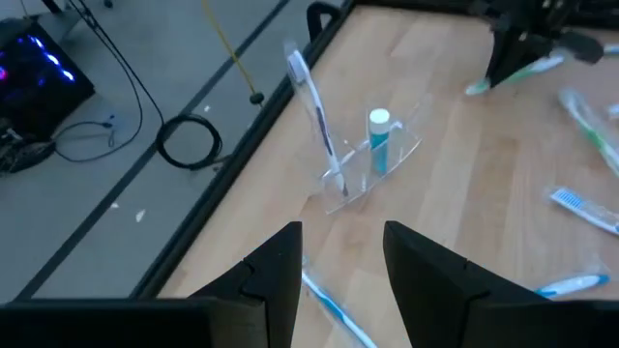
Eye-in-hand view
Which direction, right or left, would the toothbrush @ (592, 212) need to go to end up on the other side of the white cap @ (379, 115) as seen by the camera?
left
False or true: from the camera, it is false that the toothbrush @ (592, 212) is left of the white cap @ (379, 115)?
true
